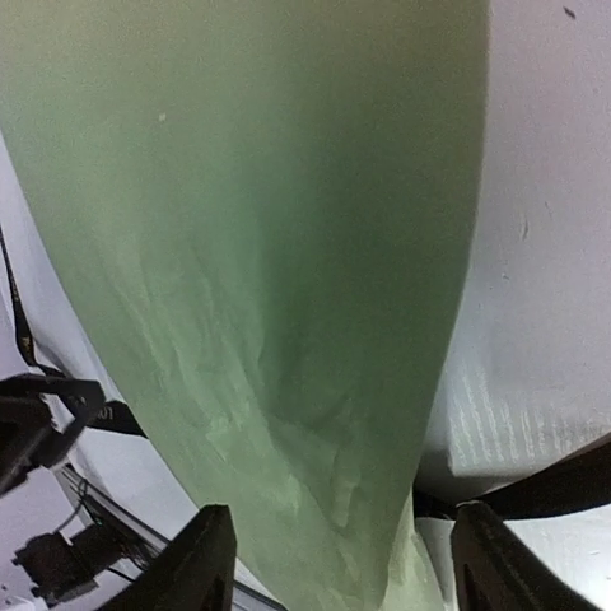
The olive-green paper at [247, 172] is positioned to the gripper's left.
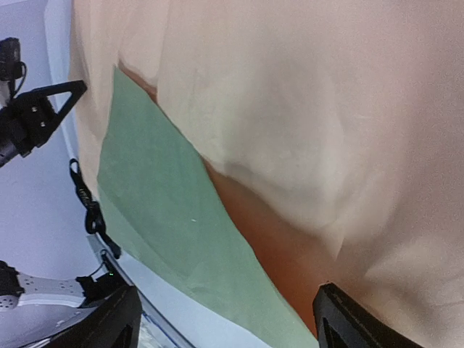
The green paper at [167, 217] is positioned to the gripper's left.
